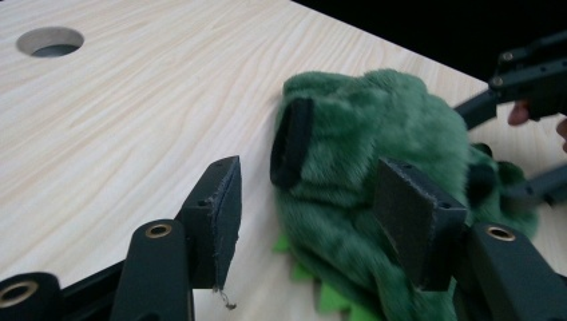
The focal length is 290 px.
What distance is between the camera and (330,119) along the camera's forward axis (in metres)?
0.16

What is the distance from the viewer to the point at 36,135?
194mm

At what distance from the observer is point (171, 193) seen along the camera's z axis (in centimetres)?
18.5

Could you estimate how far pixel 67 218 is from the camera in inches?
6.46

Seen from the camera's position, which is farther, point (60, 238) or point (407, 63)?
point (407, 63)

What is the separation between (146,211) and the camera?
0.573 feet

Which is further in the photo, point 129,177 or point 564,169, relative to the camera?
point 129,177

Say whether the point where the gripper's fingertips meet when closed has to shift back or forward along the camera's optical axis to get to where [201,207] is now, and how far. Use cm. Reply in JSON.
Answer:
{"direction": "back", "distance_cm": 4.2}

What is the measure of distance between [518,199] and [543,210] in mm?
127

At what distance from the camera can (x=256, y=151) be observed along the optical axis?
21.8cm

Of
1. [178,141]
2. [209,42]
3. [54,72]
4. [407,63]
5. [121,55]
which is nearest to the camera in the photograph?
[178,141]

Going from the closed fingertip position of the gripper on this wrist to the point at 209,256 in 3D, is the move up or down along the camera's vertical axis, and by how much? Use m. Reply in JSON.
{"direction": "down", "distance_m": 0.017}

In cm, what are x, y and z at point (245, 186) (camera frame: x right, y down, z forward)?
(-2.5, 1.8, 19.8)

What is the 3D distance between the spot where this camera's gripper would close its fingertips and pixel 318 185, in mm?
45

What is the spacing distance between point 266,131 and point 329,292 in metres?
0.13

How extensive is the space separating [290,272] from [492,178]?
12.6 cm

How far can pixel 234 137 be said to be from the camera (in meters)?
0.22

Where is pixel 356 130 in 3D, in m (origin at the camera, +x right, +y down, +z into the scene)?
(0.039, -0.016, 0.153)

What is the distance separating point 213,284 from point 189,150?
14.8cm

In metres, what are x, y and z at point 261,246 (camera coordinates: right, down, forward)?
(-0.012, 0.052, 0.174)

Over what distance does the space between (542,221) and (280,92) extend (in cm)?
23.8

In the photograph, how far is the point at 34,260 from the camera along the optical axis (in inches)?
5.86

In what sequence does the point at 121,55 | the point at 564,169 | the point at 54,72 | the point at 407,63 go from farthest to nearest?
the point at 407,63
the point at 121,55
the point at 54,72
the point at 564,169

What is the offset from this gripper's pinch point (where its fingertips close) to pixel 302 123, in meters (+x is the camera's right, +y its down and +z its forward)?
(0.000, -0.026, 0.040)

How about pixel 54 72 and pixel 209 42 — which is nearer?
pixel 54 72

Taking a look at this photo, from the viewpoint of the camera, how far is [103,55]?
25.6cm

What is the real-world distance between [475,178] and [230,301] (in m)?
0.15
